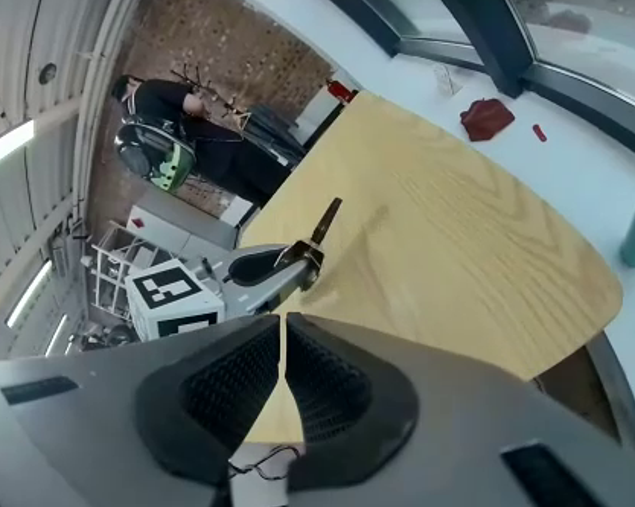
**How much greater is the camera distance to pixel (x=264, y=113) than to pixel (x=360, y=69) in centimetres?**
87

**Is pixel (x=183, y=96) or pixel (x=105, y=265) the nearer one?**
pixel (x=183, y=96)

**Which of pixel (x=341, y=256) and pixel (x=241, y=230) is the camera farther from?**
pixel (x=241, y=230)

